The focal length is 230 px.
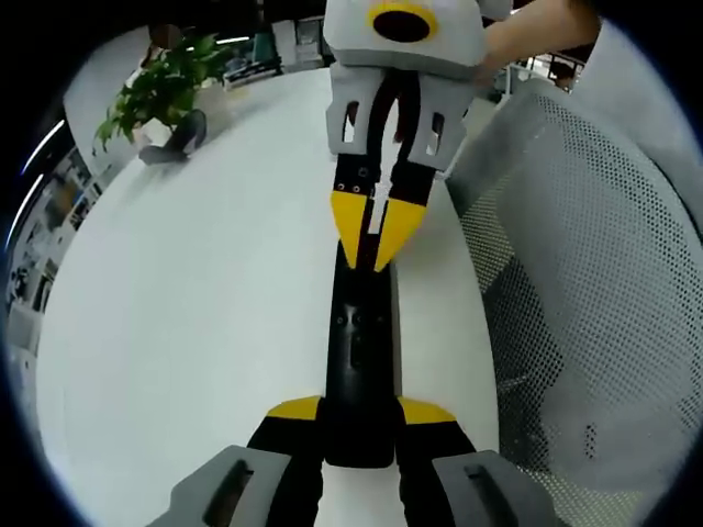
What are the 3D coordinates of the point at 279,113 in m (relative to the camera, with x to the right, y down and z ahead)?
(-0.182, -0.369, 0.383)

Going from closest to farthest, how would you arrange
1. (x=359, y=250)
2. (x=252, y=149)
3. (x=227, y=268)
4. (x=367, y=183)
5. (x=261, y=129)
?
(x=367, y=183), (x=359, y=250), (x=227, y=268), (x=252, y=149), (x=261, y=129)

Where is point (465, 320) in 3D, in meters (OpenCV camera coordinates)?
(0.070, 0.026, 0.149)

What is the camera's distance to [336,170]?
0.403ft

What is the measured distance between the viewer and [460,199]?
0.761 feet

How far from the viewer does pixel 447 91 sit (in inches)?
3.59

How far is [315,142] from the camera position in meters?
0.282

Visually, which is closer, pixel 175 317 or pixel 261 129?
pixel 175 317

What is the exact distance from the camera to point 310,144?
0.916 feet

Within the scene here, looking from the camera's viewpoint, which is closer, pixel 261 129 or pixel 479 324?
pixel 479 324

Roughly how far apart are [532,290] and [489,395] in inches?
4.32

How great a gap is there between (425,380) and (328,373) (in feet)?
0.192

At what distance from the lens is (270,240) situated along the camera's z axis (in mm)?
189

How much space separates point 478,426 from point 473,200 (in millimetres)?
212

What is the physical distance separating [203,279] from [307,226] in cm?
10.6

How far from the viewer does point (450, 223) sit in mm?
193

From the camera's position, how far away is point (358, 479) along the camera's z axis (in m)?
0.100

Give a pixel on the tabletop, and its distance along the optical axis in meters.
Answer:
(198, 307), 0.158 meters
